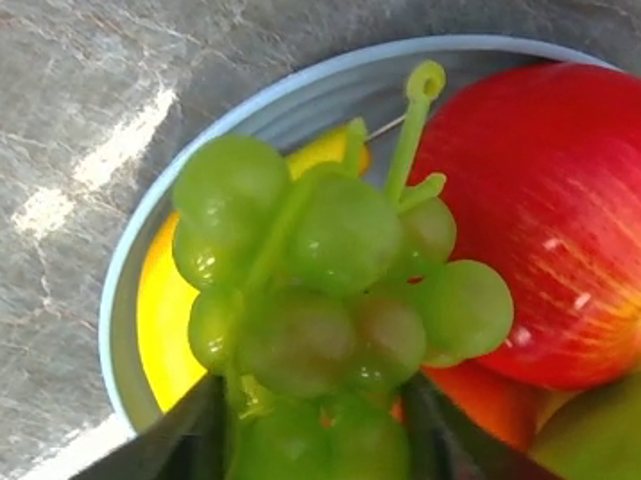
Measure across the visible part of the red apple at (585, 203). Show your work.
Real size ≈ 7.1 cm
Edges: (536, 67), (639, 354)
Apparent size = sqrt((639 - 536)^2 + (354 - 67)^2) = 305 px
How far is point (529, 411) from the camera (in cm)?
19.1
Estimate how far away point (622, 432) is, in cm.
15.8
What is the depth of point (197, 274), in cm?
13.6
